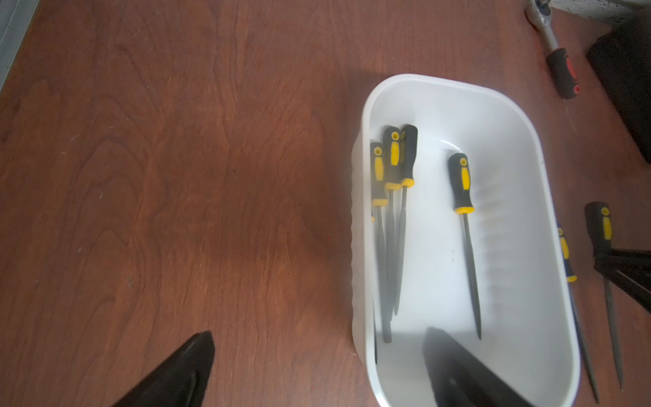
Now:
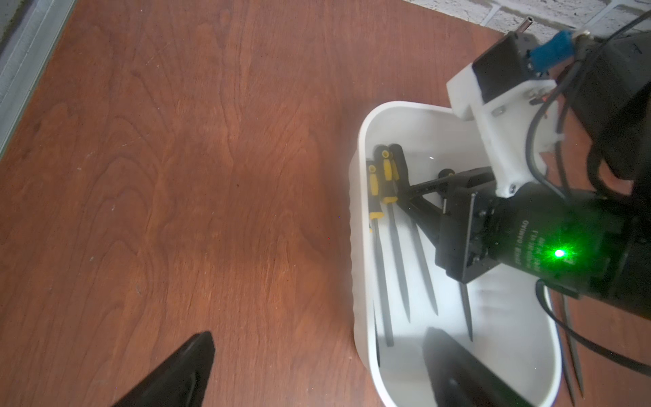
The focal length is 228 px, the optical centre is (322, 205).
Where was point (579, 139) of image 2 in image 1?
[610, 120]
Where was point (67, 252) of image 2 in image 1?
[54, 242]
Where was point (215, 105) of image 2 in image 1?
[209, 83]
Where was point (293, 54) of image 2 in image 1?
[295, 25]
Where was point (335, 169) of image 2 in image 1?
[340, 154]
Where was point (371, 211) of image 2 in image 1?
[375, 197]
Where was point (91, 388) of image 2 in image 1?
[83, 383]
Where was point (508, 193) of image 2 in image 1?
moved
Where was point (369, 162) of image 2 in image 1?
[375, 144]
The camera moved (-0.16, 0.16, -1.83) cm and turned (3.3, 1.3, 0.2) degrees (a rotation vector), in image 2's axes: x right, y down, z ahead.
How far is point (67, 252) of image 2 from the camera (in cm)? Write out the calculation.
Match in image 1: (54, 242)
Lens distortion: small
Without the rotation = (54, 242) rotated by (-3.3, -1.3, -0.2) degrees = (38, 258)
Parallax in x = 38 - 67 = -29 px
Pixels from centre = 38 - 322 = -284 px
Depth = (focal length × move right - pixels from centre × move ahead) / parallax = (228 × (-0.16) - (-284) × (-1.83)) / (-29) = (-36.48 - 519.72) / (-29) = -556.2 / (-29) = 19.2 cm
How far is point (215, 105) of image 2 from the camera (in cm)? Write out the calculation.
Match in image 1: (209, 83)
Lens distortion: small, but non-square pixels can throw off triangulation
Depth ≈ 25.4 cm
